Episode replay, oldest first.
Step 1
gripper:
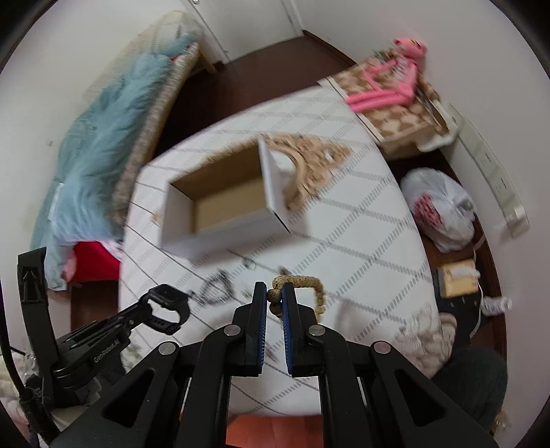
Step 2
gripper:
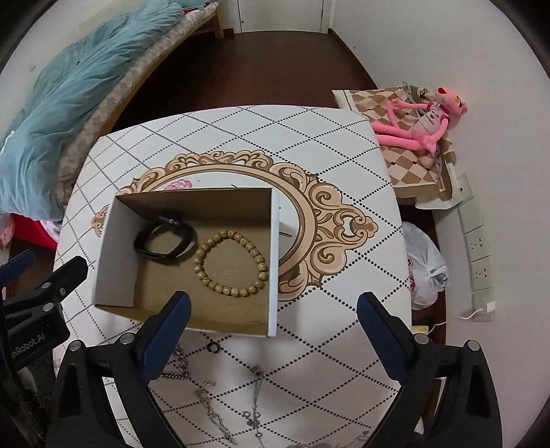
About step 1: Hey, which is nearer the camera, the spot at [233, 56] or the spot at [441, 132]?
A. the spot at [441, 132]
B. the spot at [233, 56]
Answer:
A.
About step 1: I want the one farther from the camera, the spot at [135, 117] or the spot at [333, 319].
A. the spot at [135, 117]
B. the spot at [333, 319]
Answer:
A.
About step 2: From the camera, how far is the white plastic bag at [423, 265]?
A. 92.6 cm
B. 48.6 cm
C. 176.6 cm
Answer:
B.
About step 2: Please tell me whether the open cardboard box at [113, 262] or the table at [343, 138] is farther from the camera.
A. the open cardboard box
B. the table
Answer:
B.
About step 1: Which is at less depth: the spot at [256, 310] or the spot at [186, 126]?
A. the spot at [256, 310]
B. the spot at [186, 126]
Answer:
A.
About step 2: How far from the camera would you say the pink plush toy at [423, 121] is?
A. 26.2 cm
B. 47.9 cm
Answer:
B.
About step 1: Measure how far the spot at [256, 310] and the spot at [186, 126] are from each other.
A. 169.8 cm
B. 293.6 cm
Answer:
A.
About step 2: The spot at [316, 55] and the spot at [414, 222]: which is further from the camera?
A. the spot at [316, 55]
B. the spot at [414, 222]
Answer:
A.
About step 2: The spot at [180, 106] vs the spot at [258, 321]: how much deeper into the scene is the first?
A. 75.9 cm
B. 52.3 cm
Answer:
A.
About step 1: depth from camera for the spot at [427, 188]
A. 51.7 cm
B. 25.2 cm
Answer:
A.
